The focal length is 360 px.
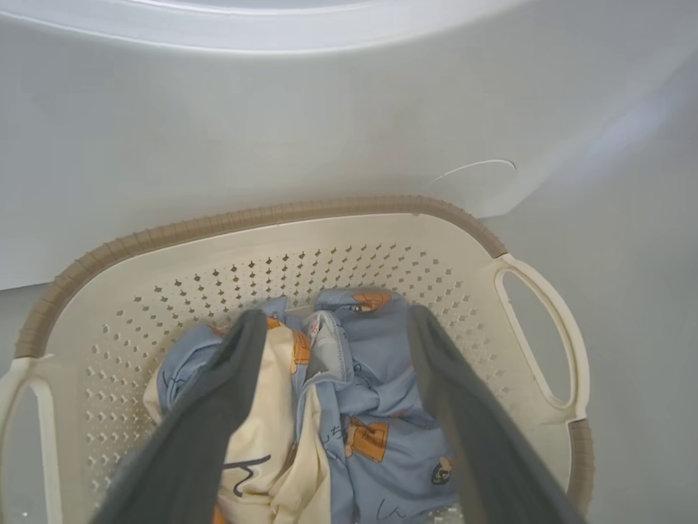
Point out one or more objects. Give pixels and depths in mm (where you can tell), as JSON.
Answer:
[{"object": "cream basket", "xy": [528, 291]}, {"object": "white washing machine", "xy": [245, 131], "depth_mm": 181}, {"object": "clothes", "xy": [361, 407], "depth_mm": 256}]

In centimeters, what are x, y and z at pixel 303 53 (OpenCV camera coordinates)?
(-2.0, -9.0, 15.2)

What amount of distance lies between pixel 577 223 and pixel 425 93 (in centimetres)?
38.5

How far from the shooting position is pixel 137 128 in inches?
6.29

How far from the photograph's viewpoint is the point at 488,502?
6.2 cm

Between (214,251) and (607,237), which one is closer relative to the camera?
(214,251)

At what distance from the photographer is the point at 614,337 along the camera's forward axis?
0.41m

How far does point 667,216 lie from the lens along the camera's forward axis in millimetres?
531

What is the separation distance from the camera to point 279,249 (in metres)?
0.26

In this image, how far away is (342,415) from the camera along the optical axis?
259mm

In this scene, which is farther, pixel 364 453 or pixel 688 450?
pixel 688 450

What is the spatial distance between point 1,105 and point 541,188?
53.0 cm

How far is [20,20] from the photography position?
0.11 m

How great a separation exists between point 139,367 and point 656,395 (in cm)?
51.3

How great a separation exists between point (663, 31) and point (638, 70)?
0.03 metres

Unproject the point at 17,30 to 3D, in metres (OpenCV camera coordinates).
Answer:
(-0.109, -0.076, 0.109)

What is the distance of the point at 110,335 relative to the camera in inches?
8.20

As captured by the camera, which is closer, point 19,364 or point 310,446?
point 19,364
